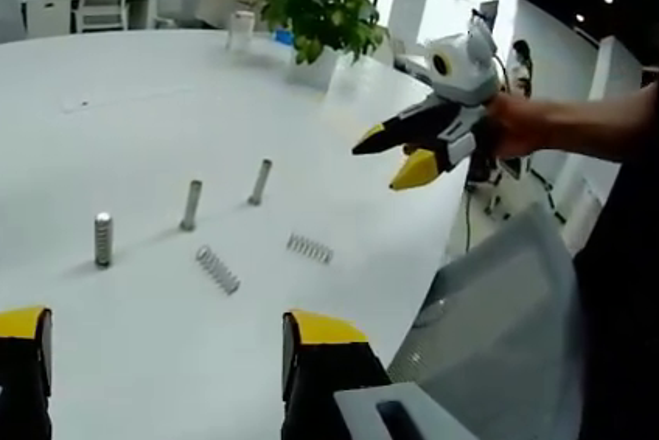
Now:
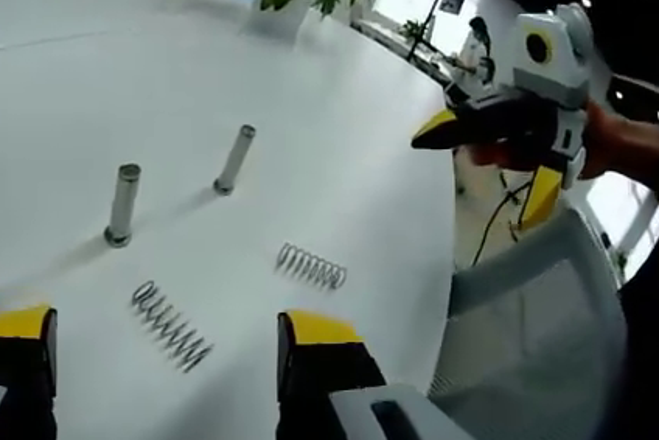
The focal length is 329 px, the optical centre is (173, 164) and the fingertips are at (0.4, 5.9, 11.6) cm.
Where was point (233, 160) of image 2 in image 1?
[259, 184]
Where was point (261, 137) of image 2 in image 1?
[288, 168]
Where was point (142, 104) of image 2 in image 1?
[203, 148]
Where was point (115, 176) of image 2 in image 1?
[187, 188]
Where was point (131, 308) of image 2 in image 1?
[195, 262]
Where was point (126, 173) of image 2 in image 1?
[195, 186]
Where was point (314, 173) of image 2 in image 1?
[325, 192]
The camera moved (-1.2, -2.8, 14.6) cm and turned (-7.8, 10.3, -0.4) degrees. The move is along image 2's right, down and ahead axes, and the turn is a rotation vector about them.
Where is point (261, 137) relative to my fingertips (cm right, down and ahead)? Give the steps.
Match in image 1: (288, 168)
Lens distortion: small
Corrected for the turn = (288, 168) rotated by (7.8, -10.3, 0.4) degrees = (226, 124)
Disparity in x = 226 - 261 = -35 px
Pixels from centre = 226 - 173 = 53 px
Depth = (focal length · move right - pixels from centre · move ahead) / disparity = (329 · (-1.2) - 53 · 14.6) / (-35) = (-394.8 - 773.8) / (-35) = -1168.6 / (-35) = 33.4 cm
Right of the camera ≈ 9.2 cm
Down from the camera ≈ -2.8 cm
Offset = (right, down, depth) - fingertips = (9.2, -2.8, 33.4) - (0.4, 5.9, 11.6) = (8.8, -8.7, 21.8) cm
Between the fingers? no
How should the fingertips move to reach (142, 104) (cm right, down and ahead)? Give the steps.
Match in image 1: (203, 148)
Lens distortion: small
Corrected for the turn = (203, 148) rotated by (7.8, -10.3, 0.4) degrees = (144, 102)
Disparity in x = 144 - 142 = 2 px, too small to triangulate
Depth ≈ 33.6 cm
Right of the camera ≈ -3.3 cm
Down from the camera ≈ -6.2 cm
Offset = (right, down, depth) - fingertips = (-3.3, -6.2, 33.6) - (0.4, 5.9, 11.6) = (-3.7, -12.1, 22.0) cm
Between the fingers? no
